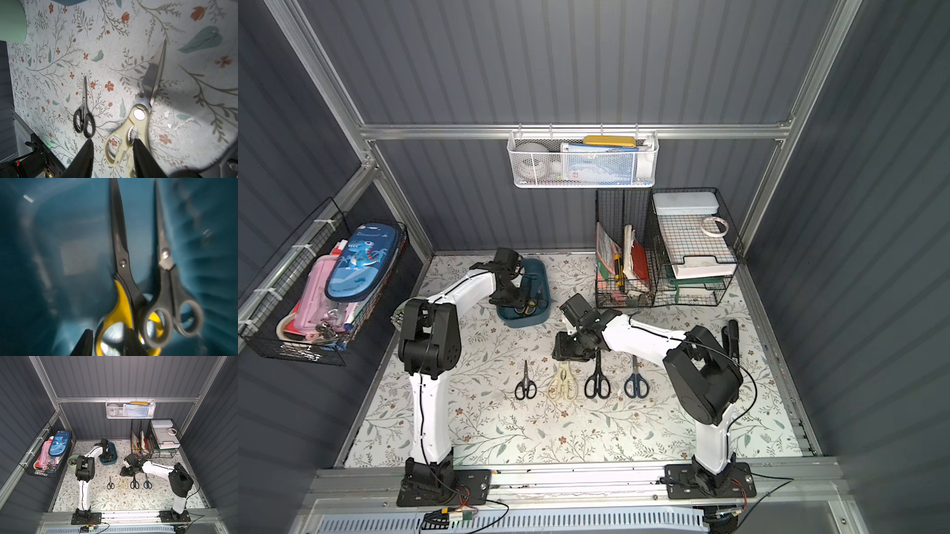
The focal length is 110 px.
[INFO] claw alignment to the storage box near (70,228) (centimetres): left 3.4, then up 7.8
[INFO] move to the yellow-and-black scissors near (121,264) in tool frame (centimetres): right 1.3, then up 5.0, then forward 3.1
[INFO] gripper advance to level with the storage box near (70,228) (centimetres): 4.4
